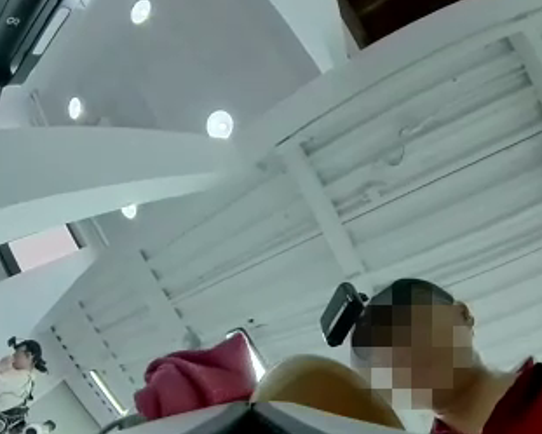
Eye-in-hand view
Can you tell me which is farther away, the spot at column 408, row 217 or the spot at column 61, row 210? -> The spot at column 408, row 217
How far back from the lens is the spot at column 204, row 197? A rough figure will do. Write numbers in words. -> Two hundred twenty-five centimetres
Any idea how far the spot at column 176, row 257 is from the spot at column 204, row 197? A rough figure will do. Write numbers in words. -> Seventy centimetres
Guess how far the spot at column 176, row 257 is from the lens. A rough figure will do. Write numbers in words. -> Two hundred forty-seven centimetres
Taking the spot at column 276, row 145 as the reference, how far behind it is the spot at column 204, row 211 in depth? A rough figure will do. Write numbers in words. -> Fifty-five centimetres
Report the depth value at the spot at column 23, row 307. A rough figure will do. Write numbers in words. -> Three hundred eight centimetres
